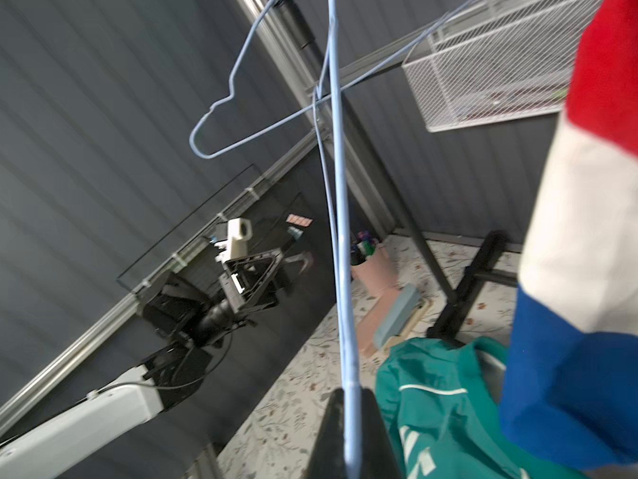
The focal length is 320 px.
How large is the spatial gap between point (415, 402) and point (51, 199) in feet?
2.29

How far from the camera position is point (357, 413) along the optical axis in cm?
8.0

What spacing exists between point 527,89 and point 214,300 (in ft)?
1.67

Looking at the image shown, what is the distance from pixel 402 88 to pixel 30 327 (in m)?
0.82

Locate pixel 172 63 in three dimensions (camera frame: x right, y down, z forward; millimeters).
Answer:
(-303, -347, 698)

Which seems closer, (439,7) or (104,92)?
(439,7)

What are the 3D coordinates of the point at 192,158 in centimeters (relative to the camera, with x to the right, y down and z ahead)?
(-27.5, -16.8, 73.9)

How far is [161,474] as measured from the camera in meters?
0.79

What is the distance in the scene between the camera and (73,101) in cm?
63.1

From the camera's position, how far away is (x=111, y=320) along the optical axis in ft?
2.27

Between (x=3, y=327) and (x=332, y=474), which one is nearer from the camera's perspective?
(x=332, y=474)

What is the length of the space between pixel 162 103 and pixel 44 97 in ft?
0.59

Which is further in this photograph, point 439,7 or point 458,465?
point 439,7

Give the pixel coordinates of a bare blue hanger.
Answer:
[349, 369]

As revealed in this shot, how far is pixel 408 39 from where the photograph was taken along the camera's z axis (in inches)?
20.96

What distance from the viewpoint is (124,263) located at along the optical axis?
703mm

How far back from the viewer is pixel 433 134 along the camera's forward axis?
2.171 feet

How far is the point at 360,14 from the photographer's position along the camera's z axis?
1.905 ft
